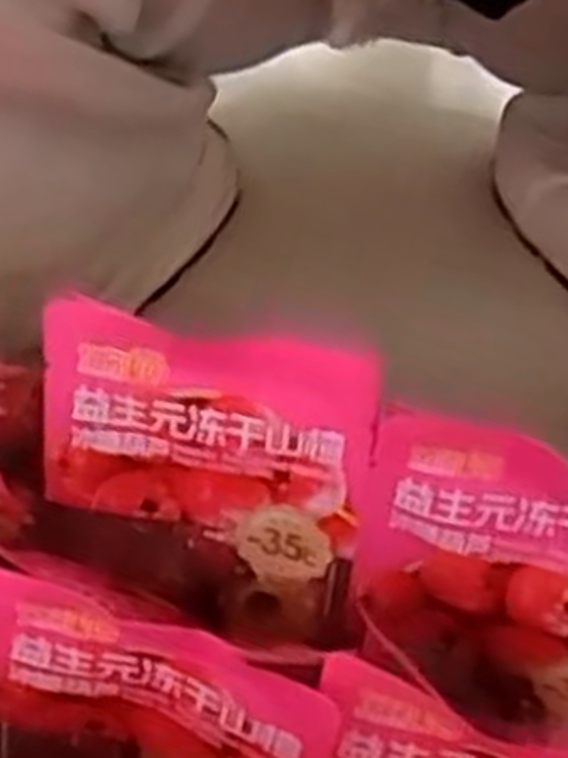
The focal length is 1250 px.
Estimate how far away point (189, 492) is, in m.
0.307
